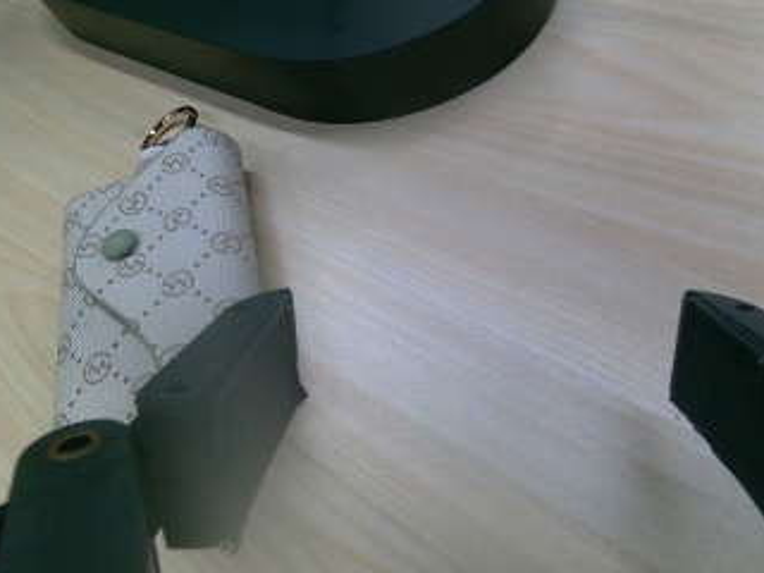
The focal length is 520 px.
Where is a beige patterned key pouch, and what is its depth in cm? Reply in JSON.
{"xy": [158, 256], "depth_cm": 14.9}
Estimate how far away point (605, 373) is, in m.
0.14
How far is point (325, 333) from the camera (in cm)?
15.8
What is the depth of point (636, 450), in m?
0.13
